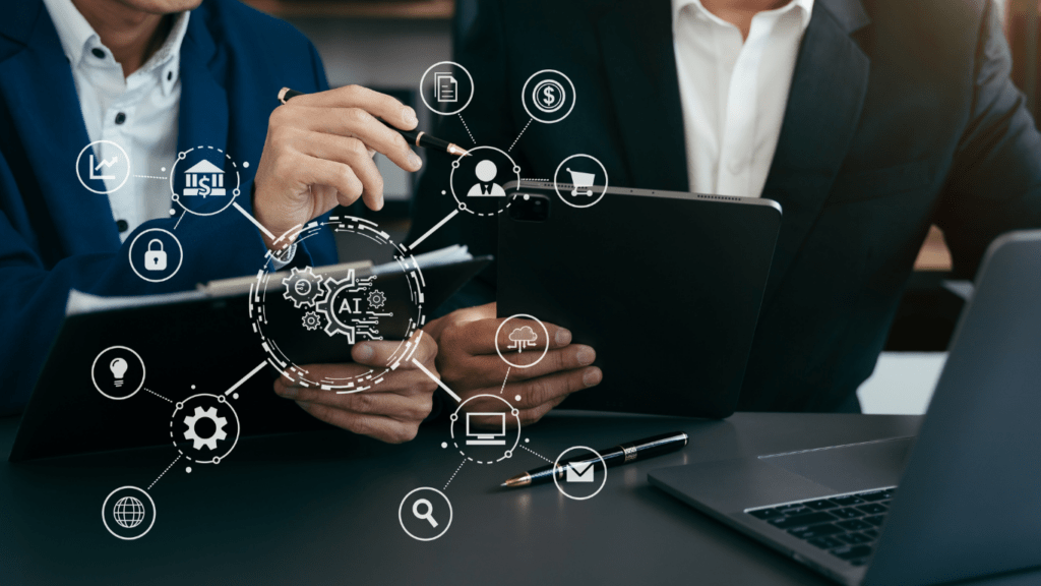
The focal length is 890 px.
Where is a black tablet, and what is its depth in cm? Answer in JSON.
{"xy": [644, 288], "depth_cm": 67.8}
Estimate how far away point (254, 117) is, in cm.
89.9
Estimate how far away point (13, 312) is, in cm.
74.7
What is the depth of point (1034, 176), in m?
0.99
